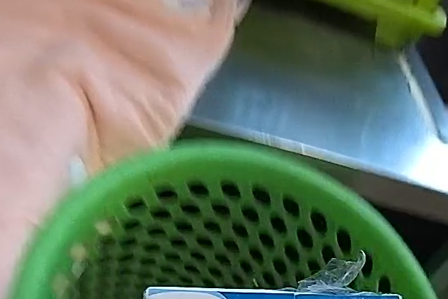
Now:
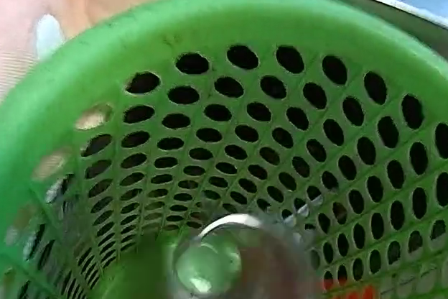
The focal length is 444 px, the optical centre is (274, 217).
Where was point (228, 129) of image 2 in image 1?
[192, 240]
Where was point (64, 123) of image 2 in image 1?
[90, 228]
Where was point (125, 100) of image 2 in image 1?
[124, 215]
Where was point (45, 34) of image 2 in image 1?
[76, 169]
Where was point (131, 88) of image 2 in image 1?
[128, 207]
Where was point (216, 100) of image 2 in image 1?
[183, 218]
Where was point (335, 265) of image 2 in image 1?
out of view
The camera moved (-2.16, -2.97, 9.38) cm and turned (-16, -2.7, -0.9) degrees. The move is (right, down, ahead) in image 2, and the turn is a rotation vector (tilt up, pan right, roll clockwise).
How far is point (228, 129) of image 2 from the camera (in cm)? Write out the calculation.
Same point in image 1: (192, 240)
Lens distortion: small
Corrected for the turn = (192, 240) rotated by (16, 2.7, 0.9) degrees = (212, 113)
Shift in x = 212 - 228 = -16 px
Pixels from centre = 212 - 274 = -62 px
Depth = (focal length * move right - pixels from centre * move ahead) / shift = (444 * (-2.16) - (-62) * 9.38) / (-16) = (-959.04 - (-581.56)) / (-16) = -377.48 / (-16) = 23.6 cm
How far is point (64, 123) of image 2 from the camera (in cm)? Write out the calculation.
Same point in image 1: (90, 228)
Lens distortion: too large to triangulate
Depth by eye ~ 12.7 cm
